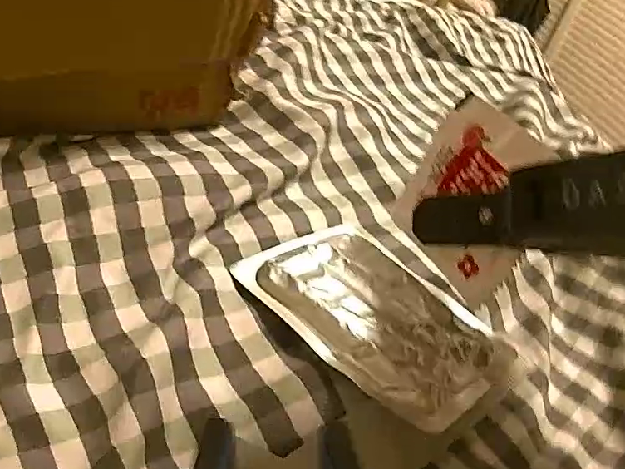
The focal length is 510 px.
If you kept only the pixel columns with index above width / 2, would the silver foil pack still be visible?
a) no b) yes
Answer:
b
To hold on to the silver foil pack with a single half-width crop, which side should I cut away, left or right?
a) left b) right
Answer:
a
